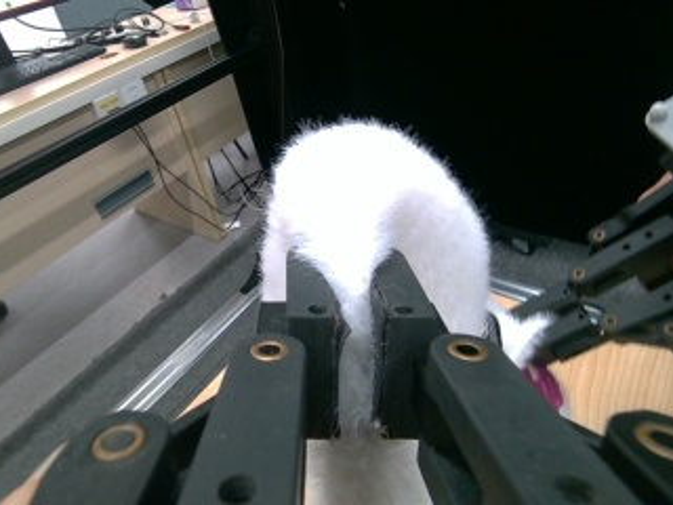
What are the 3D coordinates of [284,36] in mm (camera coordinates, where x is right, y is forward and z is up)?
(-139, 1201, 573)

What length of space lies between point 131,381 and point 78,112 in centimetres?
76.3

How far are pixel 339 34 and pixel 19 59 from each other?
1011 mm

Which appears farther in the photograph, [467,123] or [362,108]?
[362,108]

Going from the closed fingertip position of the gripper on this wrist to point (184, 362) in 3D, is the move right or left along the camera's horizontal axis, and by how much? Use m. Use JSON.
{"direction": "left", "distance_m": 0.447}

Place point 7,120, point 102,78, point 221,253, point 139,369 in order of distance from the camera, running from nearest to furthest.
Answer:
point 7,120, point 102,78, point 139,369, point 221,253

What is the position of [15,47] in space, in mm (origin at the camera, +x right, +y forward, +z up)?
(-1077, 1430, 691)

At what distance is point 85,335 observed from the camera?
4.671ft

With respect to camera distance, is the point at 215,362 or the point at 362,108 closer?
the point at 215,362

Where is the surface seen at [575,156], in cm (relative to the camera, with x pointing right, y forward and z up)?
(59.8, 120.6, 24.2)

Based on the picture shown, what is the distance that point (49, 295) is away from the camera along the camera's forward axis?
1599 mm

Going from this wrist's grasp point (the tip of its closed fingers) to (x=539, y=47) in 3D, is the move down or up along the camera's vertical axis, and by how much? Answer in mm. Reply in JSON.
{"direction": "up", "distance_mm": 470}

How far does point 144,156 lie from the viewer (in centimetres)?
137.7

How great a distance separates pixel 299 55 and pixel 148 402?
1.053 metres

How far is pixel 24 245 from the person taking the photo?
3.771 feet

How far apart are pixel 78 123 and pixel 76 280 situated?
2.377 ft

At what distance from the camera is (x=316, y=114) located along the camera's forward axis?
4.698 ft

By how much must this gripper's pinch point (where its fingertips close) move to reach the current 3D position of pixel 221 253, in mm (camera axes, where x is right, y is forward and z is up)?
(-426, 1549, 4)

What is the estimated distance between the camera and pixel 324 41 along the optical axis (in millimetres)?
1306

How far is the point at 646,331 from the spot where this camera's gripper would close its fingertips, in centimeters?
17.1

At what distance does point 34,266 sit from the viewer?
118.9 cm

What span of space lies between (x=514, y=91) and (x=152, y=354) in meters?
1.235

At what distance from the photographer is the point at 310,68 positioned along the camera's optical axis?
1.333 metres

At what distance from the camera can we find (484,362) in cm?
7.0

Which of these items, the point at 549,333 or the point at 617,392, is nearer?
the point at 549,333

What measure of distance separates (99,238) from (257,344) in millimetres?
2021

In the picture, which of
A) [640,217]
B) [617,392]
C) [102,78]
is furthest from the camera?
[102,78]
